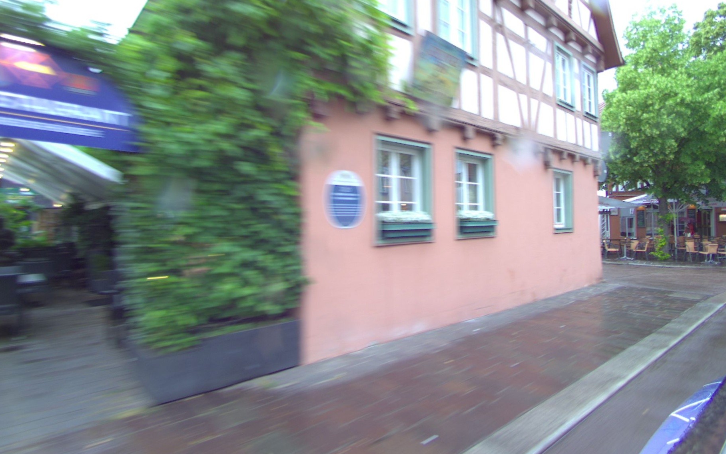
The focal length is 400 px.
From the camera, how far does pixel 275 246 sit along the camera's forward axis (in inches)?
157

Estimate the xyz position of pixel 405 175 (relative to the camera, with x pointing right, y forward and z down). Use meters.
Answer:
(0.59, 5.44, -0.68)

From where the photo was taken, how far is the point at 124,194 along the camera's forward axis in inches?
140

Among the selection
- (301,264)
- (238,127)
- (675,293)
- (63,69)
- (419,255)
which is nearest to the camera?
(63,69)

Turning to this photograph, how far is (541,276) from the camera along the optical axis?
25.1ft

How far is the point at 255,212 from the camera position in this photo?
3925 millimetres

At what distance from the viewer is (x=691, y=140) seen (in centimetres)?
1474

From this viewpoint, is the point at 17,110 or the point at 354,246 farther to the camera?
the point at 354,246

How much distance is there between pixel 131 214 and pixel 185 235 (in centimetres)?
48

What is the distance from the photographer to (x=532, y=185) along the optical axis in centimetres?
747

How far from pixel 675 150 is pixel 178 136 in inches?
644

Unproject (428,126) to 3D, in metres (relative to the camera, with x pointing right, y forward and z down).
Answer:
(0.89, 5.39, -1.32)

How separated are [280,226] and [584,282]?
792cm

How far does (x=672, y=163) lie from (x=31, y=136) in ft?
65.6

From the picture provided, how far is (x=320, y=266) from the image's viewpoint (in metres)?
4.25

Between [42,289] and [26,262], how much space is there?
542mm

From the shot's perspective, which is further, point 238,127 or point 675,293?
point 675,293

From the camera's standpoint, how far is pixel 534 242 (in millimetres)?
7494

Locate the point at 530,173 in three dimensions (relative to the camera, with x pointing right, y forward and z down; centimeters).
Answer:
(315, 744, -97)

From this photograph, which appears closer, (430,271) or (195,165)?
(195,165)

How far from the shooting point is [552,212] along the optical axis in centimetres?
807

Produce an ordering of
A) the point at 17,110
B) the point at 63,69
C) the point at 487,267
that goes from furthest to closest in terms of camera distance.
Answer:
the point at 487,267
the point at 63,69
the point at 17,110

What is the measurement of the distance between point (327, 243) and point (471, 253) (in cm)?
272
